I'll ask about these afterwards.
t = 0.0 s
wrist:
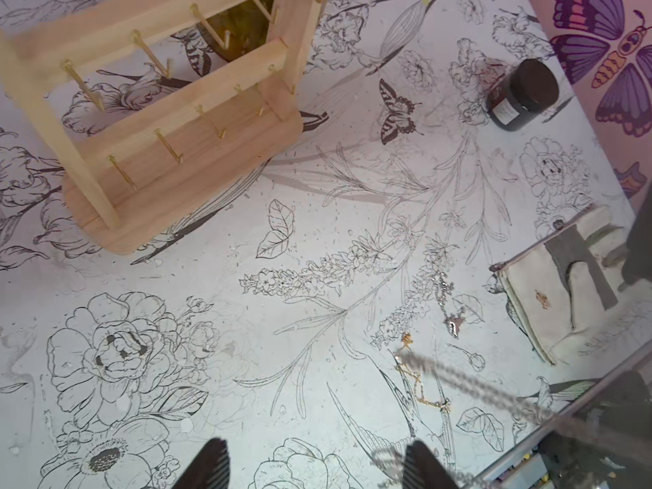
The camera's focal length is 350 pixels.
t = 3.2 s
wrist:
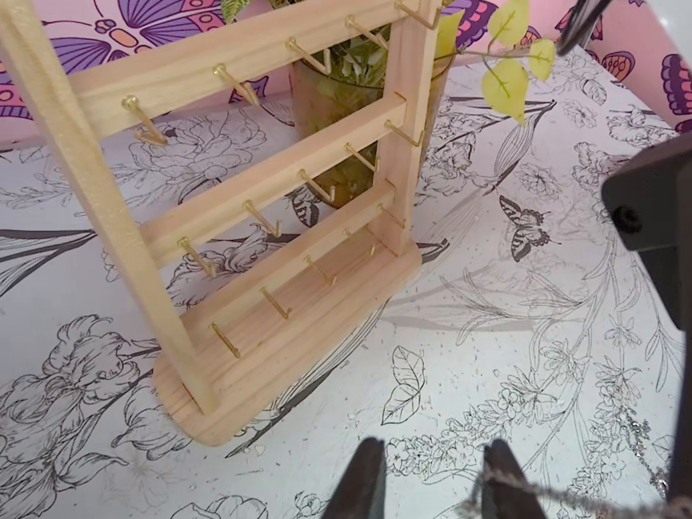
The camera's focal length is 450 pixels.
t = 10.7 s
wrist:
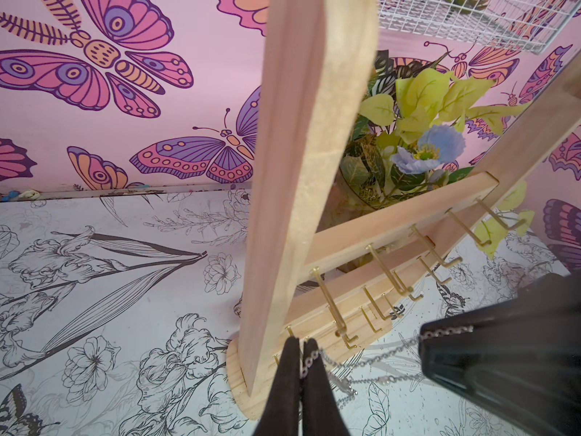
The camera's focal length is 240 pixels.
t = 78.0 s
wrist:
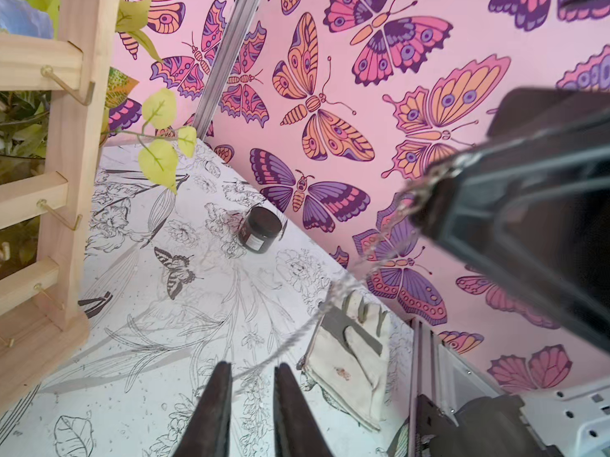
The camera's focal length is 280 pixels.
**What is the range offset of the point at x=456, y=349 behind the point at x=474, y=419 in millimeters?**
Just about 336 mm.

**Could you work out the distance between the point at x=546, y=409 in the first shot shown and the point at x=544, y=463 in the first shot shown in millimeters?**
Looks like 59 mm.

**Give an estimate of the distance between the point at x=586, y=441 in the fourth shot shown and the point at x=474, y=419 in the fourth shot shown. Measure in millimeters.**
Close to 92 mm.

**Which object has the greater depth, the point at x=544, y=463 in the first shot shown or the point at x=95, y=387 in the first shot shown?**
The point at x=544, y=463 in the first shot shown is further.

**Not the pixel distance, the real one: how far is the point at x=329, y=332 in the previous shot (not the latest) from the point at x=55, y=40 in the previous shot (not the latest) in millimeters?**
Straight line: 463 mm.

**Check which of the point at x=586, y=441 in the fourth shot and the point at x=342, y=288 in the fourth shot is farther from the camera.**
It would be the point at x=342, y=288 in the fourth shot.

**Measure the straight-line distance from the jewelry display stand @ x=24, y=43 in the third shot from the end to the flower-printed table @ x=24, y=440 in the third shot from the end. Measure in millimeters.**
~313 mm

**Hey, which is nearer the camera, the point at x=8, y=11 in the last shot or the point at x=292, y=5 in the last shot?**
The nearer one is the point at x=8, y=11 in the last shot.

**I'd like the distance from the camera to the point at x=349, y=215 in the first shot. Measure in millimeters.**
That's 414 mm.

